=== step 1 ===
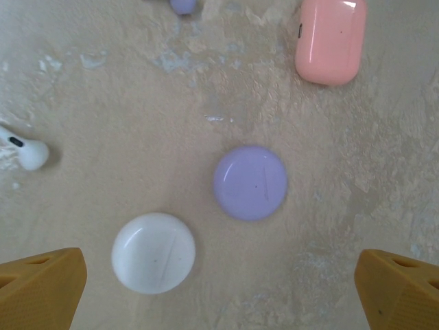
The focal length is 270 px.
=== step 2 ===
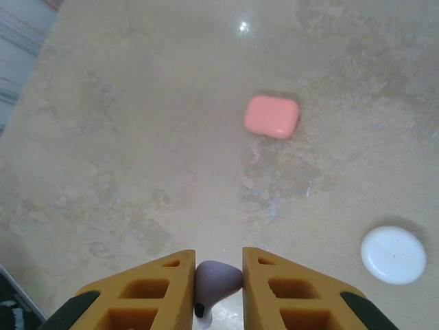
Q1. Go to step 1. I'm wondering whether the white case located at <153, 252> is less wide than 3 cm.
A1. no

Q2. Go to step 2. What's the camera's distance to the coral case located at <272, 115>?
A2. around 29.9 cm

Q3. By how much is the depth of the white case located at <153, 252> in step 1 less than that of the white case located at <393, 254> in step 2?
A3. 7.9 cm

